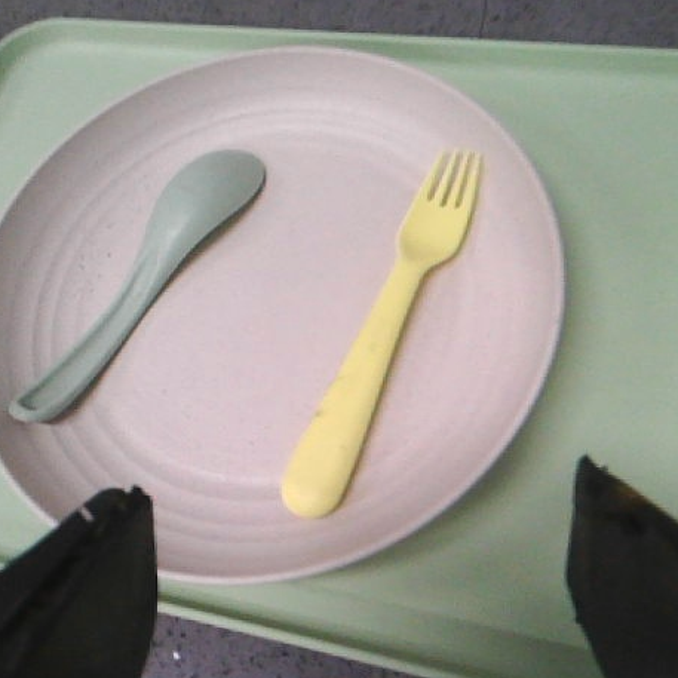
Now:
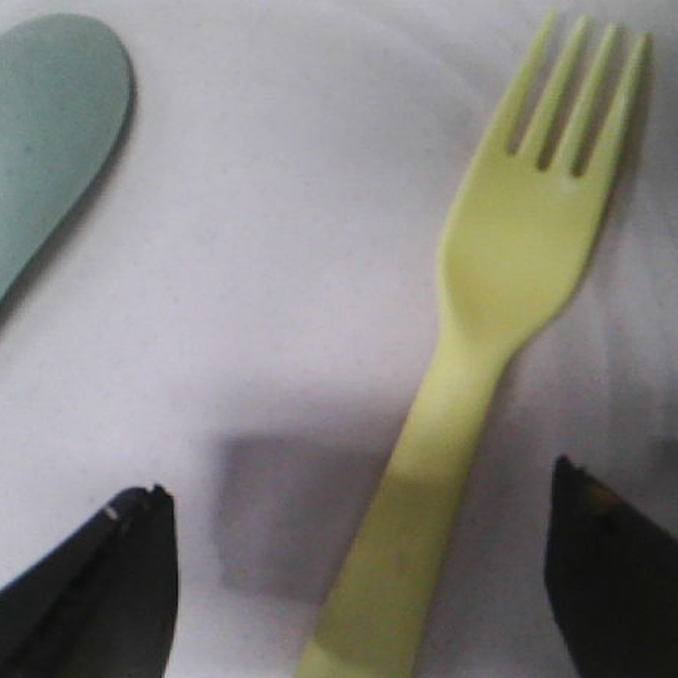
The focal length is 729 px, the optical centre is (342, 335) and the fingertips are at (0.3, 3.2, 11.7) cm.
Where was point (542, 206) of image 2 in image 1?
[443, 218]
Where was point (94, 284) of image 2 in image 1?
[235, 249]
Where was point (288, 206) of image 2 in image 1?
[330, 221]
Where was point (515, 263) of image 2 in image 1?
[430, 235]
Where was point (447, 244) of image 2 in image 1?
[401, 227]
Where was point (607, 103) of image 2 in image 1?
[467, 180]
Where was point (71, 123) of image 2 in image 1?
[238, 183]
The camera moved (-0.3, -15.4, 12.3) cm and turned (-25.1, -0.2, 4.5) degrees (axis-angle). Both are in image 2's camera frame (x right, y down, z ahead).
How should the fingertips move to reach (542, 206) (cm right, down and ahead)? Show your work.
Match in image 1: (443, 218)
Lens distortion: small
Corrected for the turn = (443, 218) rotated by (25.1, 0.2, -4.5) degrees = (440, -171)
Disparity in y = -171 − 206 = -377 px
Pixels from centre = -171 − 335 = -506 px
Depth = (focal length × move down − pixels from centre × move ahead) / disparity = (729 × (-15.4) − (-506) × 12.3) / (-377) = (-11226.6 − (-6223.8)) / (-377) = -5002.8 / (-377) = 13.3 cm
Right of the camera = (x − centre x) × depth / focal length = (542 − 342) × 13.3 / 729 = 3.6 cm
Down from the camera = (y − centre y) × depth / focal length = (206 − 335) × 13.3 / 729 = -2.4 cm
Offset = (right, down, depth) − fingertips = (3.6, -2.4, 13.3) − (0.3, 3.2, 11.7) = (3.3, -5.6, 1.6) cm
Would the fingertips close on that exact spot? no
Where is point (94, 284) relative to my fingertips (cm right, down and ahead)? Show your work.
Match in image 1: (235, 249)
Lens distortion: small
Corrected for the turn = (235, 249) rotated by (25.1, 0.2, -4.5) degrees = (199, -106)
Disparity in y = -106 − 284 = -390 px
Pixels from centre = -106 − 335 = -441 px
Depth = (focal length × move down − pixels from centre × move ahead) / disparity = (729 × (-15.4) − (-441) × 12.3) / (-390) = (-11226.6 − (-5424.3)) / (-390) = -5802.3 / (-390) = 14.9 cm
Right of the camera = (x − centre x) × depth / focal length = (94 − 342) × 14.9 / 729 = -5.1 cm
Down from the camera = (y − centre y) × depth / focal length = (284 − 335) × 14.9 / 729 = -1.0 cm
Offset = (right, down, depth) − fingertips = (-5.1, -1.0, 14.9) − (0.3, 3.2, 11.7) = (-5.4, -4.2, 3.2) cm
Would the fingertips close on that exact spot? no
